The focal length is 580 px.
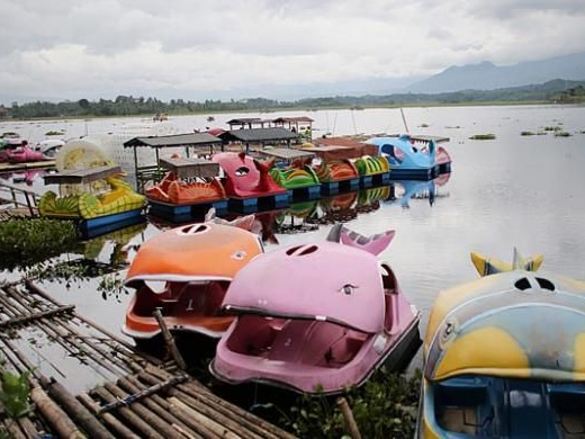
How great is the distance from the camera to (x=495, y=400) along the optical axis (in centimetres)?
620

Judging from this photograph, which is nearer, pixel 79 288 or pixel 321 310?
pixel 321 310

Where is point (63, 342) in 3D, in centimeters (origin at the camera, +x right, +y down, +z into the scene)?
(-364, 197, 961)

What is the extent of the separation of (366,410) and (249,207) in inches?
702

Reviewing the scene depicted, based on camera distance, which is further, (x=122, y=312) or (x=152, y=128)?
(x=152, y=128)

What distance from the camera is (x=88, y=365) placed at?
8943 millimetres

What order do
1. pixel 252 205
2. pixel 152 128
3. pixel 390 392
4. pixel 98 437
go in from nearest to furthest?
pixel 98 437
pixel 390 392
pixel 252 205
pixel 152 128

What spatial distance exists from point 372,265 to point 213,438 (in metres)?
3.13

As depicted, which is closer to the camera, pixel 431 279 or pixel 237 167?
pixel 431 279

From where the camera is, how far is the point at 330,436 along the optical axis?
21.2 feet

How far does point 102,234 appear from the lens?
20.1m

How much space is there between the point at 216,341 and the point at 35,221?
38.5 ft

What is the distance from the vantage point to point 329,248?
8.05m

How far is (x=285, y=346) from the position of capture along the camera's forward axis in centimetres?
757

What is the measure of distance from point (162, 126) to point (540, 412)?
41.4 m

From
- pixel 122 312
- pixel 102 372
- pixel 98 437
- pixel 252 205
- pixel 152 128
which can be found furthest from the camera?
pixel 152 128

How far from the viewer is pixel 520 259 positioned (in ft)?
25.0

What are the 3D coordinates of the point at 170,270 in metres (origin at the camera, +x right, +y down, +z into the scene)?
(-1.82, 0.77, 8.91)

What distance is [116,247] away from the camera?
60.3 feet

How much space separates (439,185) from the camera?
30819mm

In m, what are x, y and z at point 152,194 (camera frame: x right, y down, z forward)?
(-5.51, -1.00, 23.53)

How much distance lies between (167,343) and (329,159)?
94.2 ft

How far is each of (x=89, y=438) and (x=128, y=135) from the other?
1371 inches
